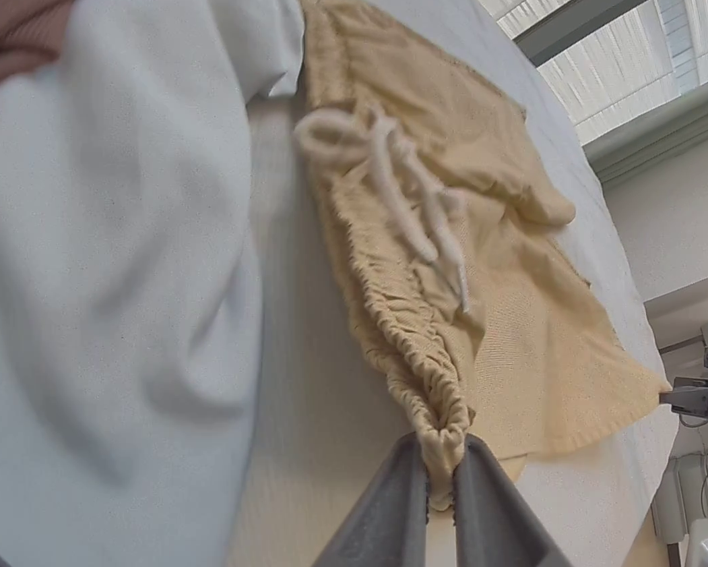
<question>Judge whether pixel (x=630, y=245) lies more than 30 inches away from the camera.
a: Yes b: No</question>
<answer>a</answer>
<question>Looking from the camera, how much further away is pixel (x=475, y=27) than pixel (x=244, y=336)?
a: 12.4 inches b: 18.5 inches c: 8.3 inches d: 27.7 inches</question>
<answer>b</answer>
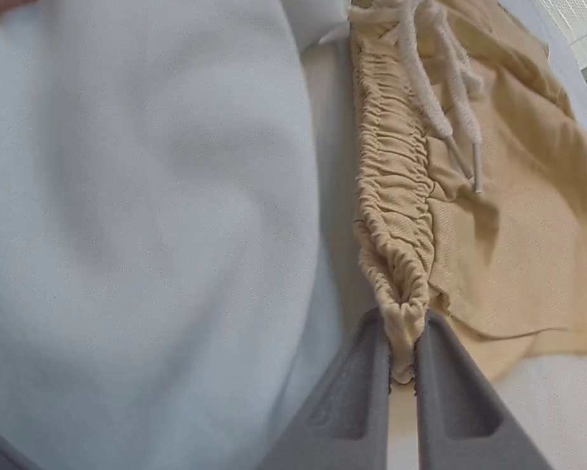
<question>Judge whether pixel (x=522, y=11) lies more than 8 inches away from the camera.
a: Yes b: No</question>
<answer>a</answer>
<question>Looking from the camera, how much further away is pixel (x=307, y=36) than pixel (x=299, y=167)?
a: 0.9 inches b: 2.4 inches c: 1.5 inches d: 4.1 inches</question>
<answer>a</answer>
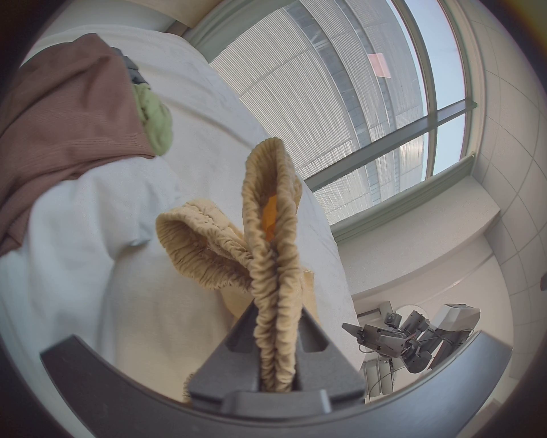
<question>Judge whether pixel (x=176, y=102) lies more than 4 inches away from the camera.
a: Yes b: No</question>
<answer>a</answer>
